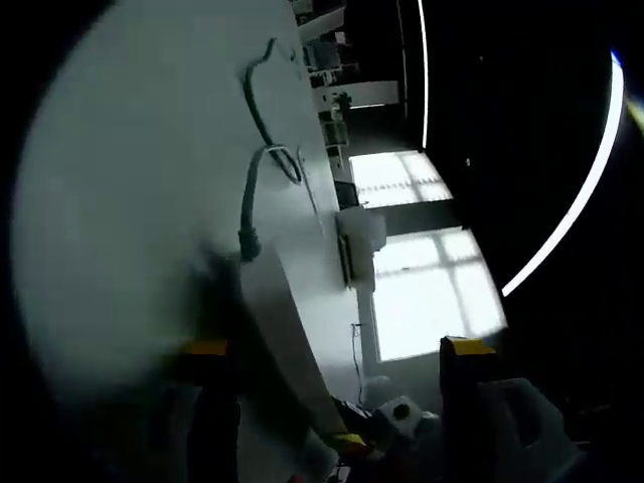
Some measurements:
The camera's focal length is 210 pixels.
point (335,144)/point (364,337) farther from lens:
Point (335,144)
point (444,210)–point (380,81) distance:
12ft
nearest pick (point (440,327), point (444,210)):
Point (440,327)
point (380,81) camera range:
14ft
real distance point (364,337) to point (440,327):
3ft
